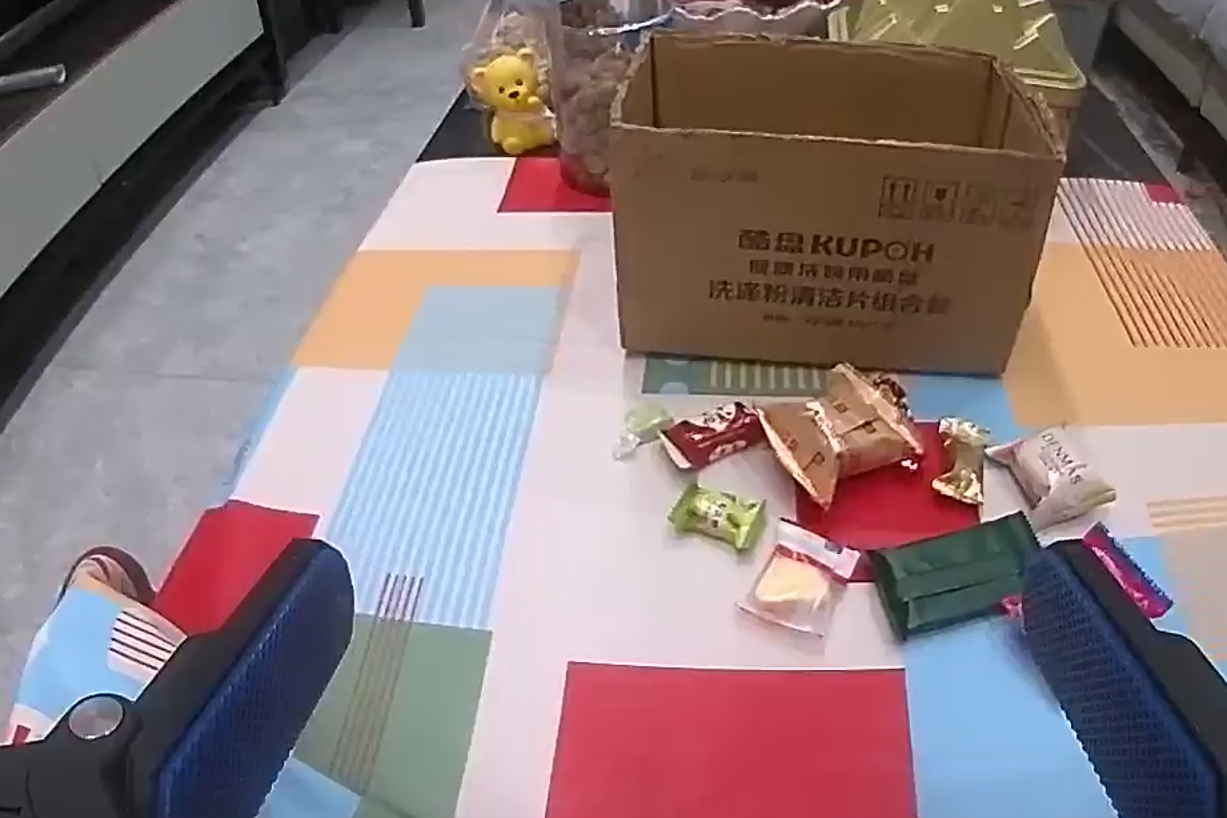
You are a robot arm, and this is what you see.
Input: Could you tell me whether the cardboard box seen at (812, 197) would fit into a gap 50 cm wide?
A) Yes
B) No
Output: A)
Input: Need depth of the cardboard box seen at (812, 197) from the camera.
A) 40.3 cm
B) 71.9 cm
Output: A)
